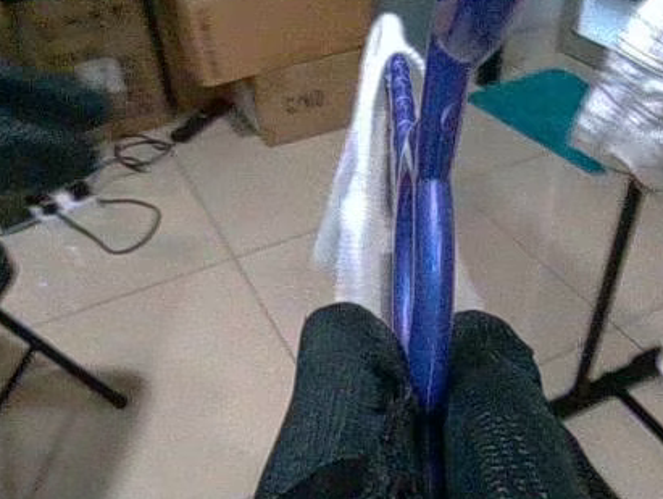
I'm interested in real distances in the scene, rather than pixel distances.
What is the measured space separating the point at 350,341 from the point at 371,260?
0.048 meters

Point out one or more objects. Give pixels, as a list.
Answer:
- blue hanger [429,205]

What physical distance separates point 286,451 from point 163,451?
3.354 feet

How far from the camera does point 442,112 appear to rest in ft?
0.262

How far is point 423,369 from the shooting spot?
0.079 meters

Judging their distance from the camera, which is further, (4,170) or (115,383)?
(115,383)

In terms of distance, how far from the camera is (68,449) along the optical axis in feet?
3.386

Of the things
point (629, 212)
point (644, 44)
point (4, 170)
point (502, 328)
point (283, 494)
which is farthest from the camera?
point (629, 212)

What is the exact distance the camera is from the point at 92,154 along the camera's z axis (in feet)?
0.687

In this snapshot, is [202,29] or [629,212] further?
[202,29]

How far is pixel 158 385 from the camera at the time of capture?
110.3 centimetres

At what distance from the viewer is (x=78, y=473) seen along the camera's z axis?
100.0cm

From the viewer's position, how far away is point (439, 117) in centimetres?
8.0

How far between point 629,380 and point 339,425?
109.8 centimetres

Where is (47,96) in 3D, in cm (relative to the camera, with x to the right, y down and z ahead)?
(-9.3, -5.0, 22.2)

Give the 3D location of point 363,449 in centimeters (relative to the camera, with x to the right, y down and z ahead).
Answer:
(0.3, 1.9, 6.2)

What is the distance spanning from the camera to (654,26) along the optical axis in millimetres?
526
